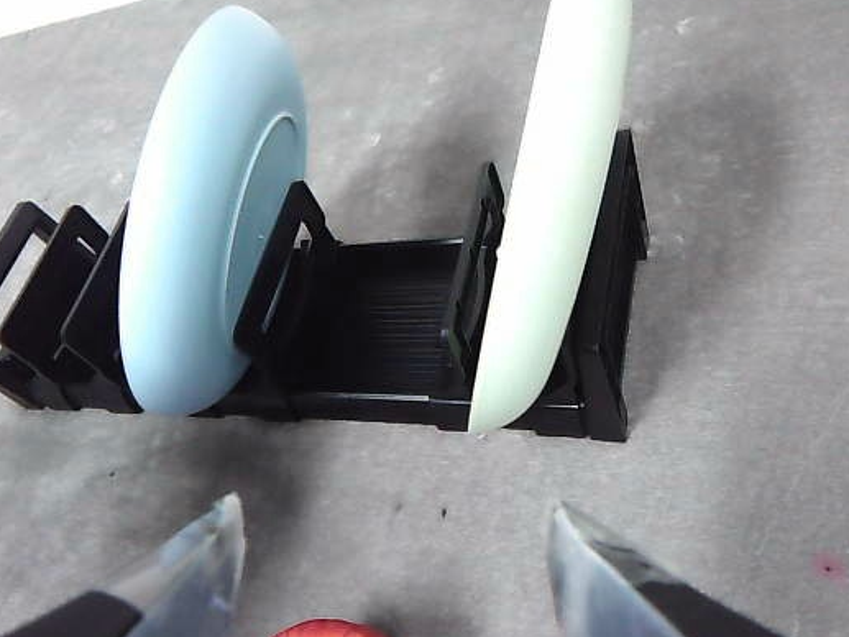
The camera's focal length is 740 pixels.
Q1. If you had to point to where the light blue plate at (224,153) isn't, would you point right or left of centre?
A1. right

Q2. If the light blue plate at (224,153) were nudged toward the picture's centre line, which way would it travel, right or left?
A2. right

